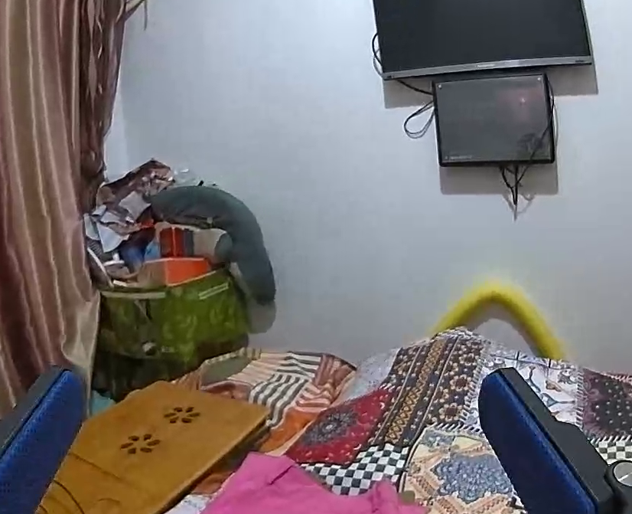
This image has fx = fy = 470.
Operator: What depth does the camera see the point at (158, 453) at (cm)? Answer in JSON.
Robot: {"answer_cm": 81}
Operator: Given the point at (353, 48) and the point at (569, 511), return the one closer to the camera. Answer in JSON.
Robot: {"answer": "point at (569, 511)"}
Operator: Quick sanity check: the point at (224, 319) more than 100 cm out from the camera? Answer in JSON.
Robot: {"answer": true}
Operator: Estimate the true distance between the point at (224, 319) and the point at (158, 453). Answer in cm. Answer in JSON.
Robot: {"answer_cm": 105}
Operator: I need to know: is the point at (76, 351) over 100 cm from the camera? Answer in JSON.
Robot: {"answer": true}
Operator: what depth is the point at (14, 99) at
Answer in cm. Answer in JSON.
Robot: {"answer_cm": 154}
